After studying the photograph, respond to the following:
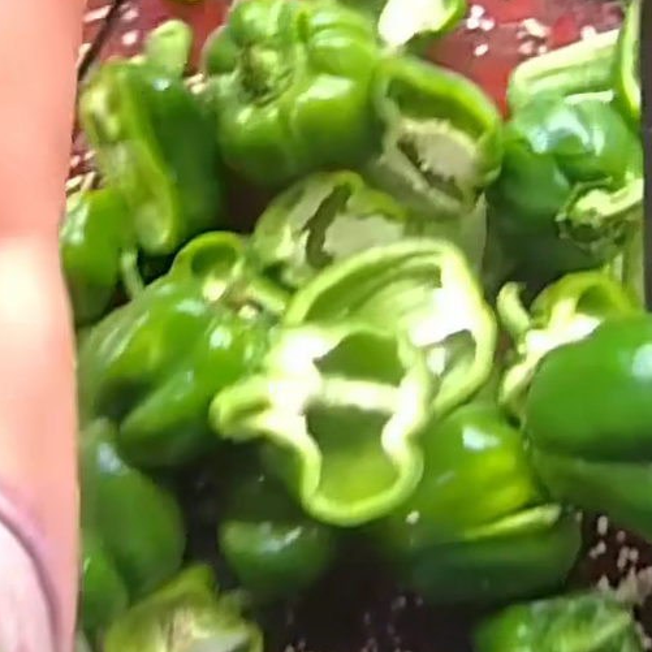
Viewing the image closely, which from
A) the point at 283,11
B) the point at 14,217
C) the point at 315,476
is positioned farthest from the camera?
the point at 283,11

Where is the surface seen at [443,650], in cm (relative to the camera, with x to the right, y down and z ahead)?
(5.3, 14.5, 39.2)

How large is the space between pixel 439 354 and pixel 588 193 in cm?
8.7

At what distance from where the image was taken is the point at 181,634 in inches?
14.47

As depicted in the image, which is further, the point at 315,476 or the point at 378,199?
the point at 378,199

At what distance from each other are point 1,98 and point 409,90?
16.0 centimetres

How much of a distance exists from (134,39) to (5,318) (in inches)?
9.64

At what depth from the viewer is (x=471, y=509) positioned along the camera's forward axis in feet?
1.103

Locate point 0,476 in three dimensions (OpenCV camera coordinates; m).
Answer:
(-0.073, 0.034, 0.198)

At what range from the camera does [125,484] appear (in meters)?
0.345

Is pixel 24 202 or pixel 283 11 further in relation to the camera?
pixel 283 11

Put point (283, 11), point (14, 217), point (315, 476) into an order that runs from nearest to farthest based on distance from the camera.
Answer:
point (14, 217), point (315, 476), point (283, 11)

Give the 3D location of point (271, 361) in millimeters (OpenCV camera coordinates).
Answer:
(-20, 13, 324)

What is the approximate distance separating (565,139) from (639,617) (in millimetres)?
208

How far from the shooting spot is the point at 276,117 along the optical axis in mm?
338

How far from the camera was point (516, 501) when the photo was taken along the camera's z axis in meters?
0.334

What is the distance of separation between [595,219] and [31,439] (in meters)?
0.218

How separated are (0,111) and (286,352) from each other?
0.448ft

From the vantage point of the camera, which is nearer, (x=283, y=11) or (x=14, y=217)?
(x=14, y=217)

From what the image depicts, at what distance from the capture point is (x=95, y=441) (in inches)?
13.35

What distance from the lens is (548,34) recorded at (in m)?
0.390

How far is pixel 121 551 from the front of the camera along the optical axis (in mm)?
345

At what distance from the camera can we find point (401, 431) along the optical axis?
309mm
